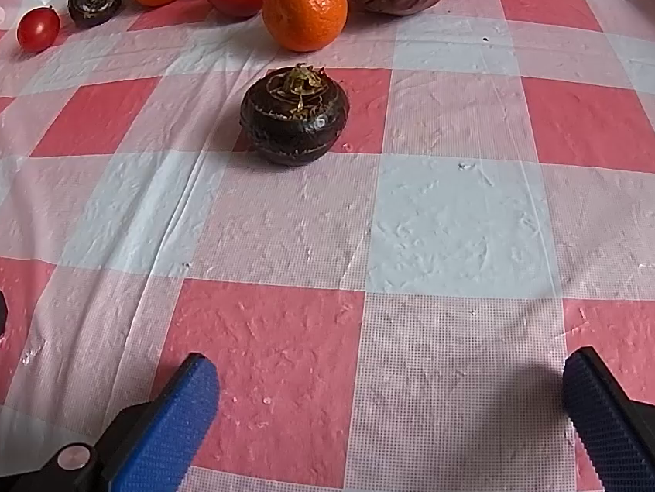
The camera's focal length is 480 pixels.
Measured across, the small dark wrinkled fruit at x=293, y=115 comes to 3.7 cm.
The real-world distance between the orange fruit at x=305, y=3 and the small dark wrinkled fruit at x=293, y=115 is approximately 6.9 cm.
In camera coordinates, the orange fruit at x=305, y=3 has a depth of 18.8 cm.
